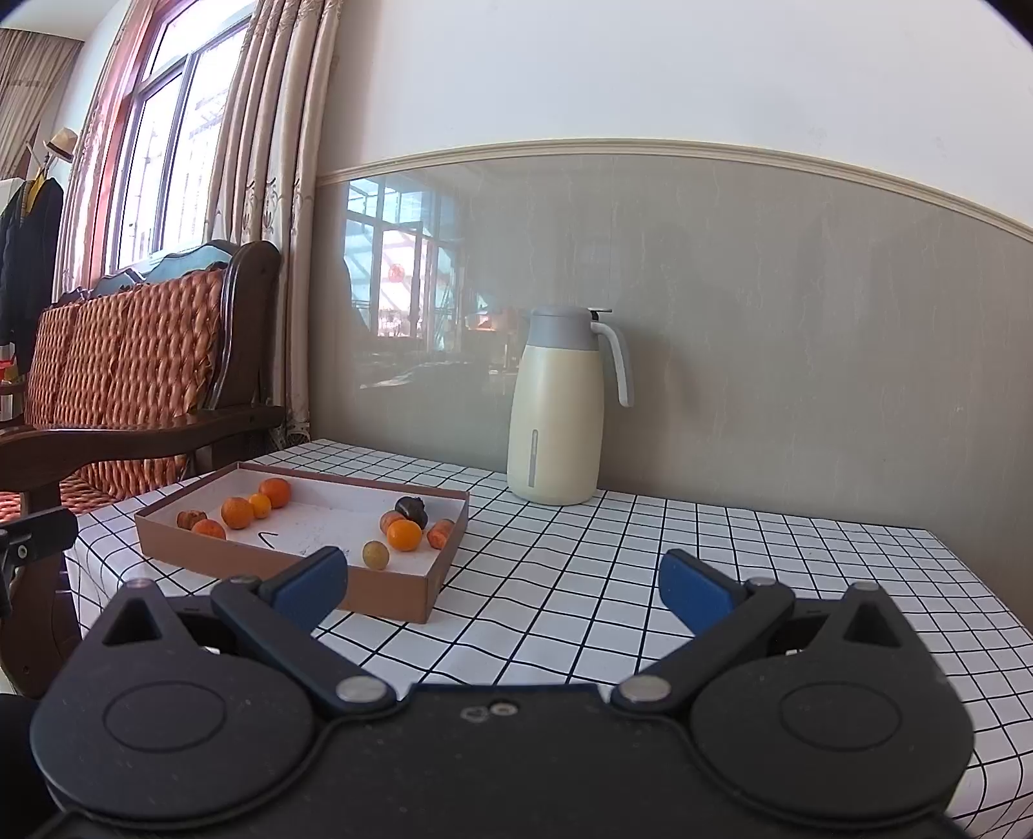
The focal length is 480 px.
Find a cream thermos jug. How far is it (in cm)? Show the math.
Location: (557, 397)
Edge pixels: (552, 504), (590, 310)
Apparent size = √((590 − 552)² + (504 − 310)²) = 198 px
Actual size ≈ 27.3 cm
Depth = focal length × actual size / apparent size = 480 × 27.3 / 198 = 66.2 cm
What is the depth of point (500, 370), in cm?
81.9
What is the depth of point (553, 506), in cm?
67.0
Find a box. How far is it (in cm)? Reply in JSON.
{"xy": [339, 511], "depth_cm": 58.2}
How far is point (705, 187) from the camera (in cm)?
63.9
